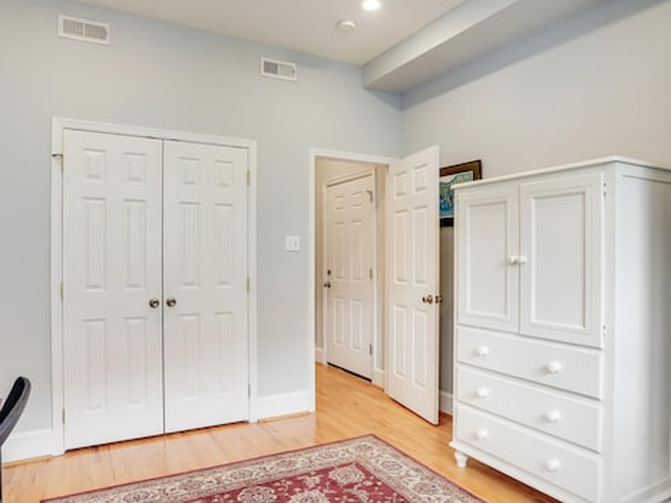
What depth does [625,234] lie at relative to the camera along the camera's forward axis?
2.10 m

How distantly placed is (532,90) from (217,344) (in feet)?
9.17

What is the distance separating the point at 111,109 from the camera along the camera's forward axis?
3092 mm

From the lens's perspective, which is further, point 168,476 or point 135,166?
point 135,166

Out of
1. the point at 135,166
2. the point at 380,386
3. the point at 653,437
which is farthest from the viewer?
the point at 380,386

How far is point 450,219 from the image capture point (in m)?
3.69

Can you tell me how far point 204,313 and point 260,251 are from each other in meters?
0.63

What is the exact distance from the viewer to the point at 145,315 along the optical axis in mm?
3176

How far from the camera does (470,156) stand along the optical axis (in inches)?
140

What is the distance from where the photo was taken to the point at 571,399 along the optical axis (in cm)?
218

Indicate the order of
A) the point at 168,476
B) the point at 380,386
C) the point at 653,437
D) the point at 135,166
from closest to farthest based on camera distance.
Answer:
the point at 653,437 → the point at 168,476 → the point at 135,166 → the point at 380,386

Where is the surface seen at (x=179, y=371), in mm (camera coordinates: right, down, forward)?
(-1112, 862, 3288)

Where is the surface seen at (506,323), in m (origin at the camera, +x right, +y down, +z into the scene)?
(0.92, 0.39, 2.51)

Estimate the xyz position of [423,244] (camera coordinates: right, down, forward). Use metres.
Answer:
(0.68, -0.05, 3.59)

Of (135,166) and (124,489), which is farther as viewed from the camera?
(135,166)

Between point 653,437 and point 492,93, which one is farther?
point 492,93

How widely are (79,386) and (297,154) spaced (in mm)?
2282

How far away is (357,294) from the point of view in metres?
4.90

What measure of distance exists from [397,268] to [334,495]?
196 centimetres

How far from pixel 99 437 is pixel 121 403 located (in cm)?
25

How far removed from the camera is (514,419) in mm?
2450

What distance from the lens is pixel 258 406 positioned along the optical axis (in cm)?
356

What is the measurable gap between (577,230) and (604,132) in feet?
2.82
